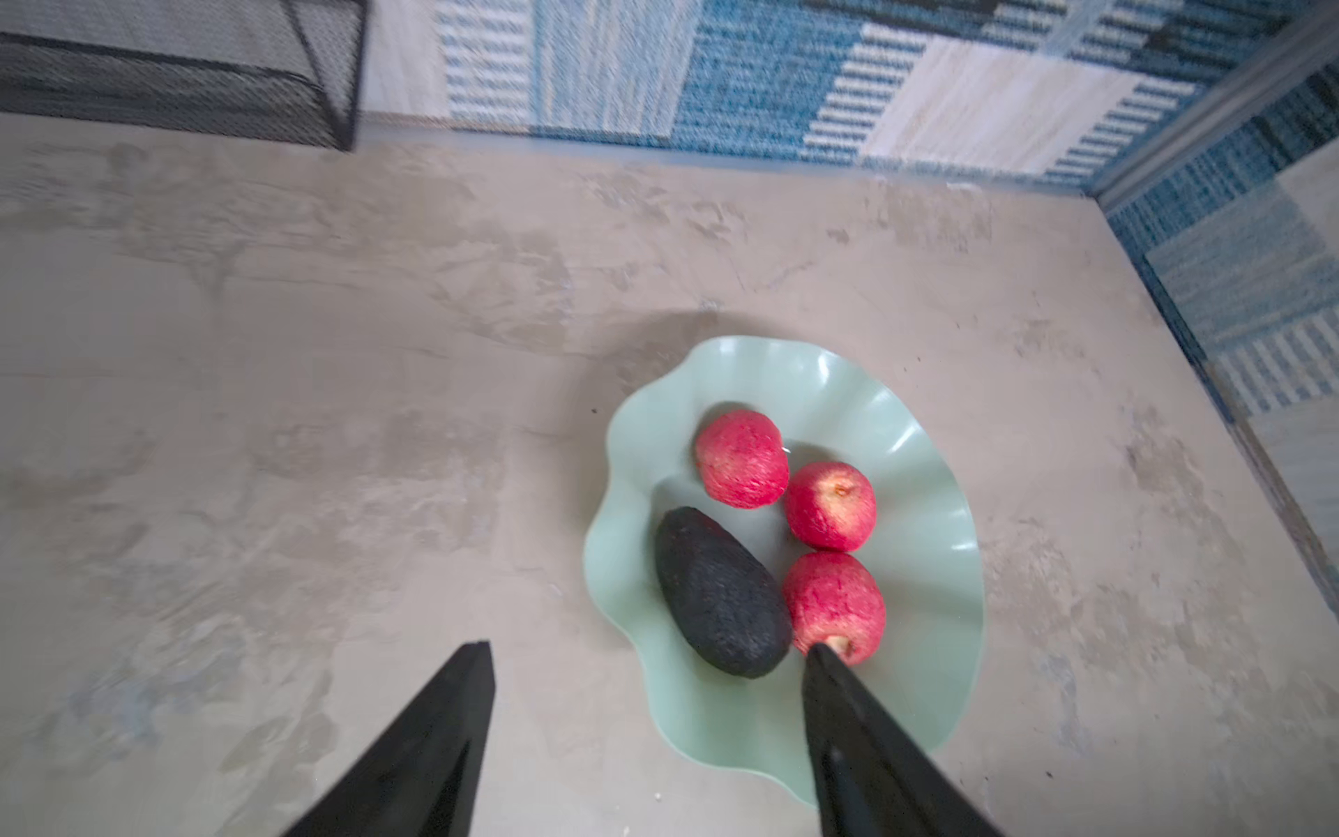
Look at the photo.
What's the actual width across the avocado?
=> 2.1 inches
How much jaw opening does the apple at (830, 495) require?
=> 2.1 inches
